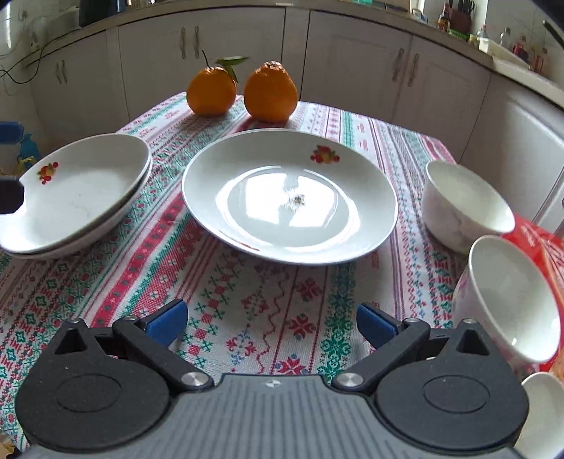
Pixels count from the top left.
quick q: the surface at (471, 195) under 0.4 m from the cam? Return a boolean.
Answer: True
Could you estimate how far the surface at (142, 154) is from the camera (meters)?
Answer: 0.223 m from the camera.
depth from camera for the surface at (215, 230)
Give it in meters.
Answer: 0.168 m.
am i right that the surface at (444, 82) is further from camera than the surface at (189, 304)
Return a boolean.
Answer: True
What depth does the camera see the surface at (99, 107) at (meters)?
Answer: I'd estimate 1.030 m.
How far away from the viewer does the surface at (269, 329) sit (meters)?
Answer: Around 0.156 m.
Estimate, in the real 3D scene, the distance from the surface at (269, 329) to the surface at (471, 195). Give it in meters.
Answer: approx 0.259 m
The surface at (215, 230) to the surface at (142, 154), how far (meters)?
Answer: Estimated: 0.131 m.
